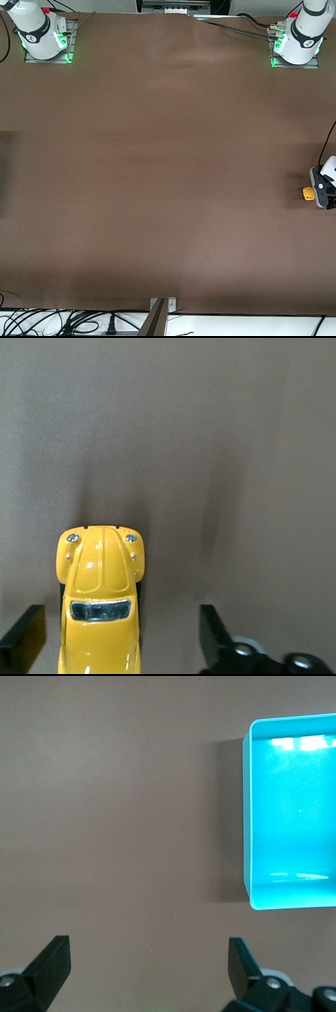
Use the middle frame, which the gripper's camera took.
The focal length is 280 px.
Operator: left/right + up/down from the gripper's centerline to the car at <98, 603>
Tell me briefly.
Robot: 0.3 in left and 0.8 in up in the gripper frame.
